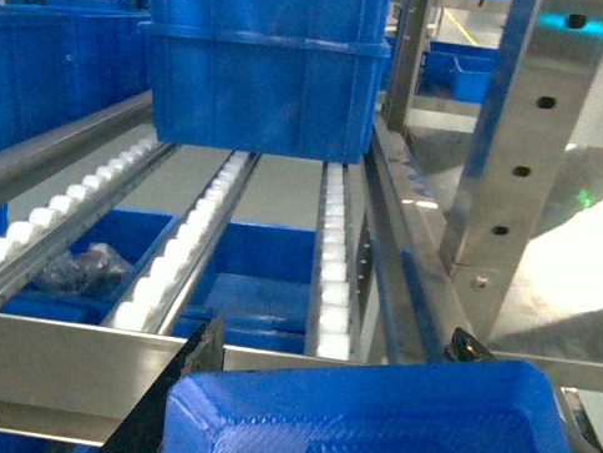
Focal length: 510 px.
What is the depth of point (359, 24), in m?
0.65
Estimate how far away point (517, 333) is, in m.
0.51
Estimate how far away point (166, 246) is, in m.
0.45
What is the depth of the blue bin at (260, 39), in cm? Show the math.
Physical span ≈ 31.1 cm
Edge pixels: (153, 37), (383, 43)
Span in the image = √((383 - 153)² + (43 - 37)²) = 230 px
Depth = focal length · physical span / span in the image = 510 · 31.1 / 230 = 69.0 cm
